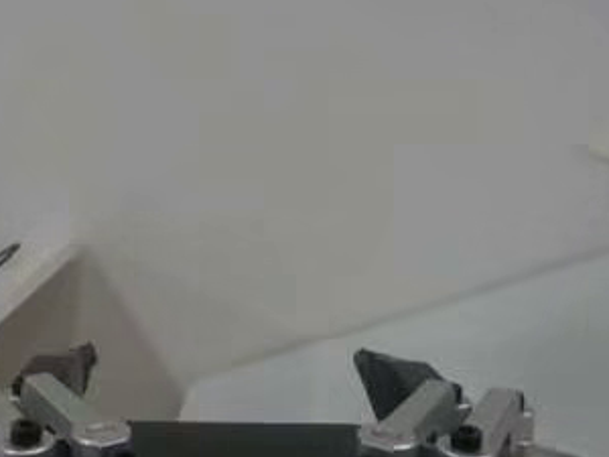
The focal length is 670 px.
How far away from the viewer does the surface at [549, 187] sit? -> 711 mm
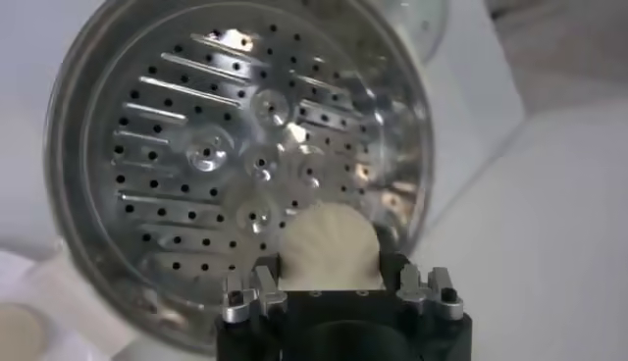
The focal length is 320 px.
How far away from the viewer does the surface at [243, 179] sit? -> 302 mm
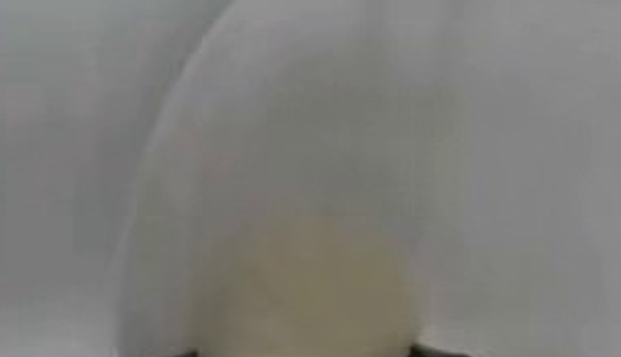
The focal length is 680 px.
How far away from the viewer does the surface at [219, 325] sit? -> 250 mm
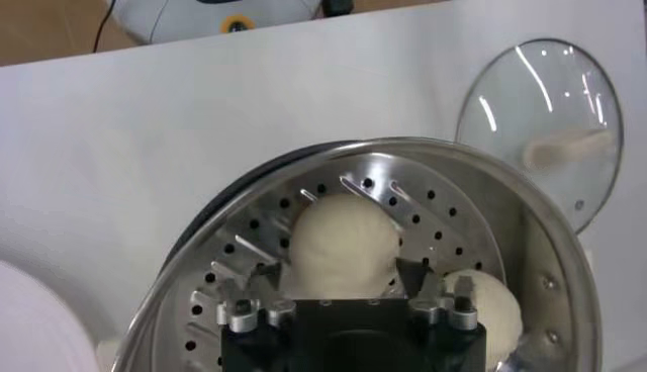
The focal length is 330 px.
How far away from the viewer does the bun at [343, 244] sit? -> 230 mm
